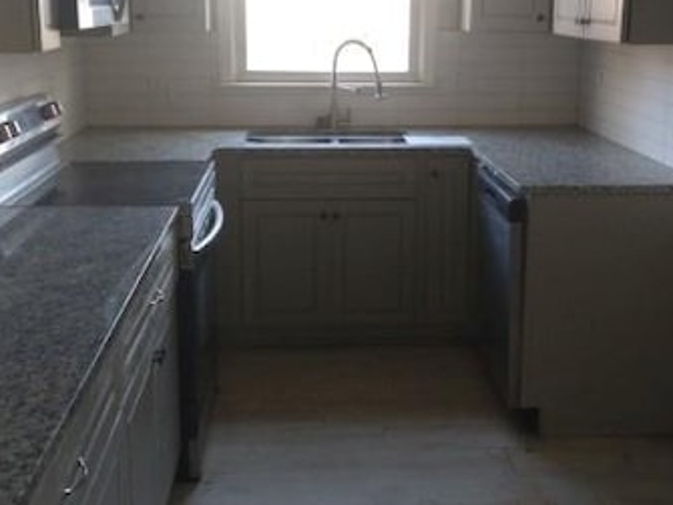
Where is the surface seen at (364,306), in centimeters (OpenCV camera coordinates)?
(12, 22, 371)

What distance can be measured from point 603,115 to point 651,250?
110cm

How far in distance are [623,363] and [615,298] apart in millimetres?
228

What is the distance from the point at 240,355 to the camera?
12.1 ft

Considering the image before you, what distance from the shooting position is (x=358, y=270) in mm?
3670

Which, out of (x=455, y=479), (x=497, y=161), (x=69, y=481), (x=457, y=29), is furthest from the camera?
(x=457, y=29)

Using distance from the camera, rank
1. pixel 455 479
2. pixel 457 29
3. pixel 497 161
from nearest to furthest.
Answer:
pixel 455 479 → pixel 497 161 → pixel 457 29

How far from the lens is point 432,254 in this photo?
12.0ft

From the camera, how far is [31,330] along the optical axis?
1.58 m

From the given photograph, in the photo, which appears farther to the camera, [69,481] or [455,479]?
[455,479]

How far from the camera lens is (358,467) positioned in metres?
2.81

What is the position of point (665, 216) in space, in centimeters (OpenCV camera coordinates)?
(108, -12, 284)

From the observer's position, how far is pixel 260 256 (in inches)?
143

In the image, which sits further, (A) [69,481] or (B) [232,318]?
(B) [232,318]

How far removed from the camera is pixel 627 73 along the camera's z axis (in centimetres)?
350

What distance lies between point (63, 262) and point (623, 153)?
226 cm

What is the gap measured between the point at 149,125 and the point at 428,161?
4.45 ft

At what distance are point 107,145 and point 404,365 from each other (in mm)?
1509

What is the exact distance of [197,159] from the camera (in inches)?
130

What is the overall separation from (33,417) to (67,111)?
2.68 metres

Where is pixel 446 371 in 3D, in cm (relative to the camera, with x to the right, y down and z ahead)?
(44, 47, 353)

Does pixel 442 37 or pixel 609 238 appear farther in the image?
pixel 442 37

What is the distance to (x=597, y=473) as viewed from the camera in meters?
2.77
